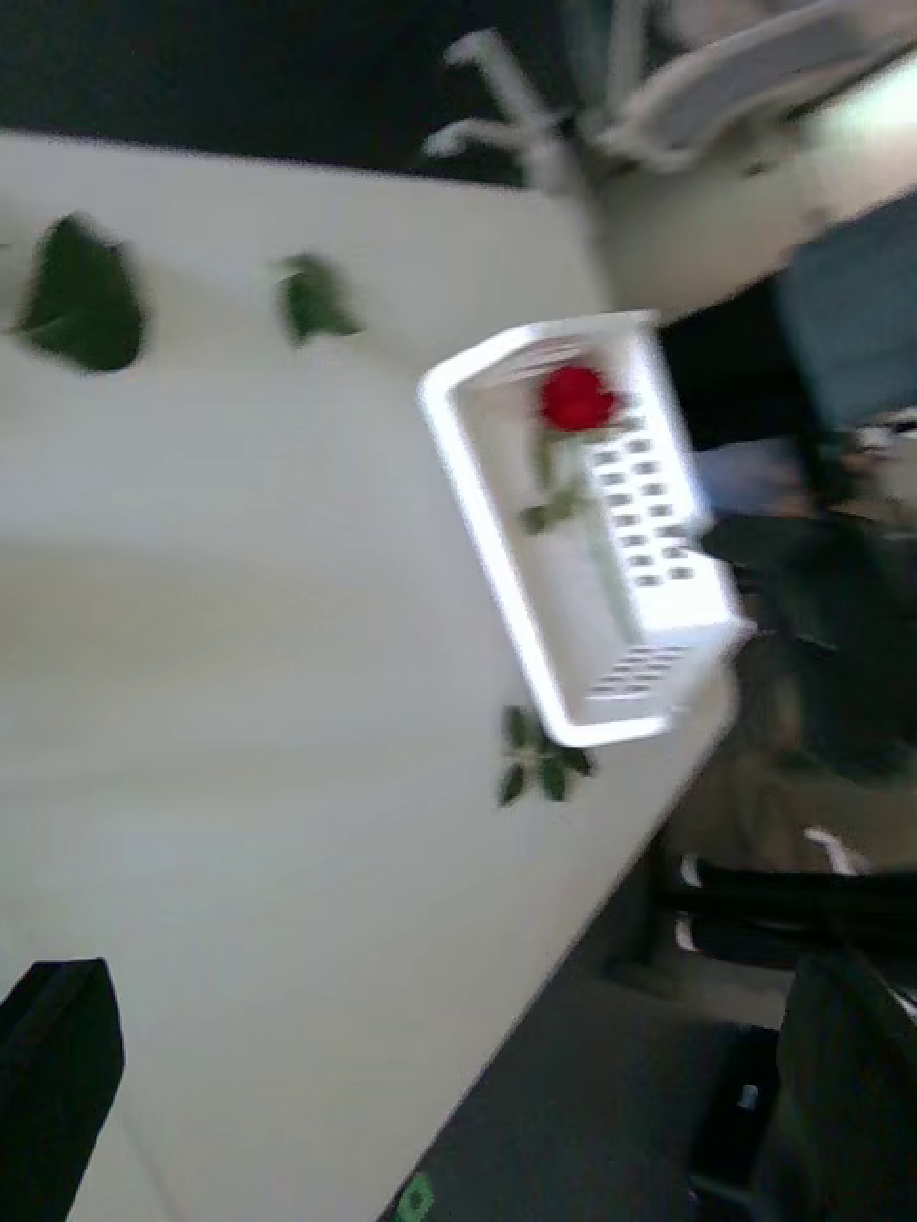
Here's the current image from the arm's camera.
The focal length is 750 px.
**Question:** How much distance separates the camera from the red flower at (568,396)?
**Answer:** Around 76.5 cm.

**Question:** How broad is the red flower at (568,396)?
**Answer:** 8.8 cm, roughly.

